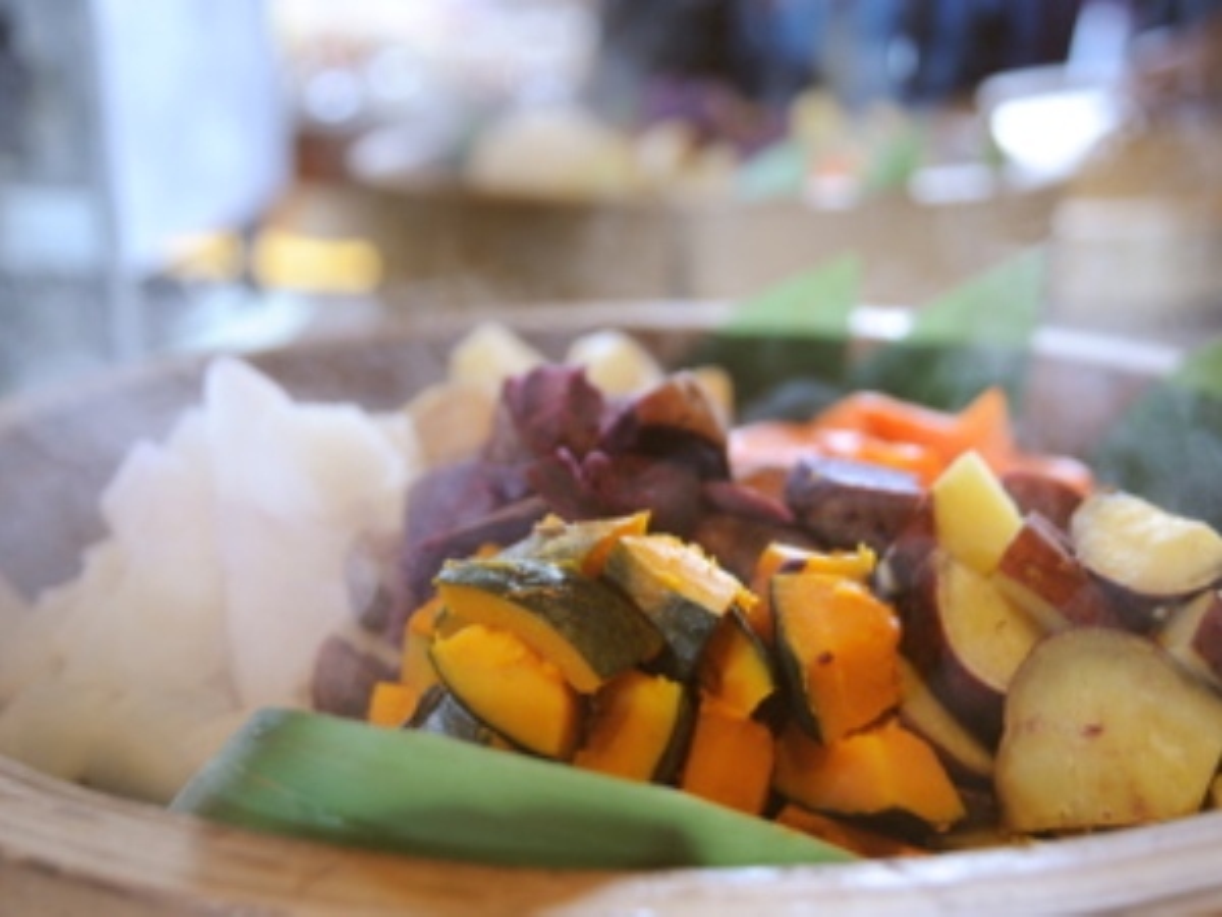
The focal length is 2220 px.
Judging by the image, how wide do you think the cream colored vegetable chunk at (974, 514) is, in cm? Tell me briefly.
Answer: 2.1 cm wide.
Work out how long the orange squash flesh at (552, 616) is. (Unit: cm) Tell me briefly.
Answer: Best guess, 5.3 cm.
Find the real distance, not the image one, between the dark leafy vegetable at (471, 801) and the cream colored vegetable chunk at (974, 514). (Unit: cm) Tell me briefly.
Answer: ~18.1 cm
